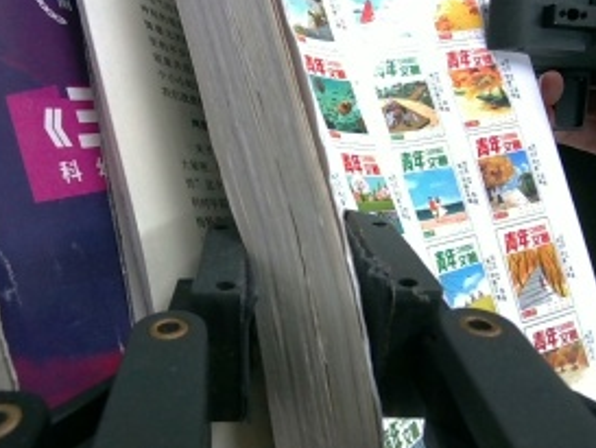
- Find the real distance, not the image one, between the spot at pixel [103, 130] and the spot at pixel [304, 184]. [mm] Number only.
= 41
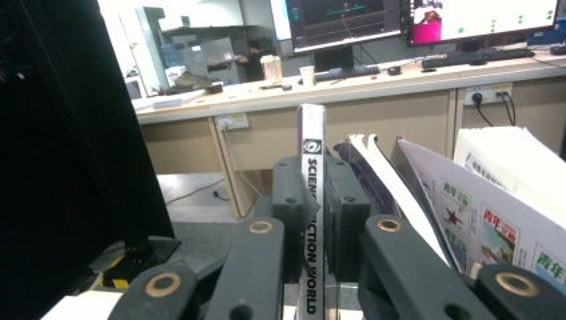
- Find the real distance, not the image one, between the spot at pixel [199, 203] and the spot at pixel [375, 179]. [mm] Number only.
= 2082
